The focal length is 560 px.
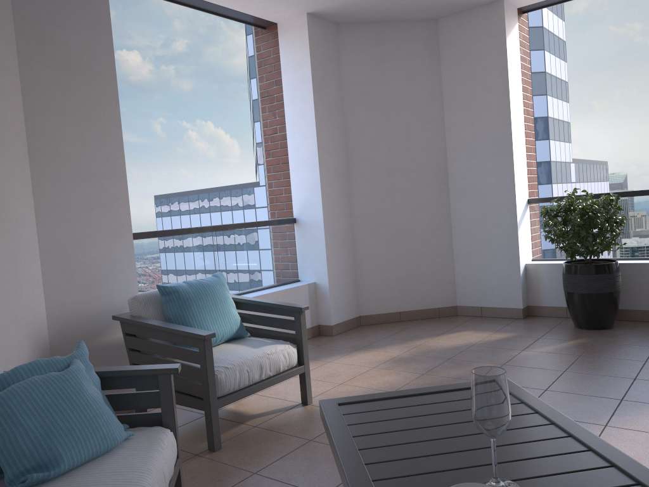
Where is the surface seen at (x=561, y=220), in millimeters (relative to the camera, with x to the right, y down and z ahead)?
(2009, -196, 4757)

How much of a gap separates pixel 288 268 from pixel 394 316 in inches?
46.2

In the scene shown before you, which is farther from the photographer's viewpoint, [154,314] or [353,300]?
[353,300]

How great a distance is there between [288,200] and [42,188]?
252cm

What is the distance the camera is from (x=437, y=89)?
547 centimetres

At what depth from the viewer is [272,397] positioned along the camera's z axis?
356 centimetres

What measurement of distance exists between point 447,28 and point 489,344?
3.01 metres

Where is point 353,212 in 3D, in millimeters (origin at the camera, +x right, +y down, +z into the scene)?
(284, -297, 5422)

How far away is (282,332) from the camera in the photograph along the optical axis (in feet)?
11.4

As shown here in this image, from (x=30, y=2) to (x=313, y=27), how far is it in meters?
2.55

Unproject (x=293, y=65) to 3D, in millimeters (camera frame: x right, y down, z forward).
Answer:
(-279, -1615, 5106)

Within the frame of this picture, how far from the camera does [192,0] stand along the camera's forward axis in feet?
14.7

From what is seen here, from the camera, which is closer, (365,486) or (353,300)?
(365,486)

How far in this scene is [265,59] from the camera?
5.31 meters

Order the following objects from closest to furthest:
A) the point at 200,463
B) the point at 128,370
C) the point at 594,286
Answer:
1. the point at 128,370
2. the point at 200,463
3. the point at 594,286

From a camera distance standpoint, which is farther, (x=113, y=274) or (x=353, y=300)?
(x=353, y=300)

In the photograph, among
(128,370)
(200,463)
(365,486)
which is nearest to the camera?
(365,486)

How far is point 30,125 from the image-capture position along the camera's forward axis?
121 inches

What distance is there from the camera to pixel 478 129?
529 cm

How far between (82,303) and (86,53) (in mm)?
1473

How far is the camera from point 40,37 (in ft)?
10.2

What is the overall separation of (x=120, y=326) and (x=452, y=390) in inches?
87.9

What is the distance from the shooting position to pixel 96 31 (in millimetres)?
3383
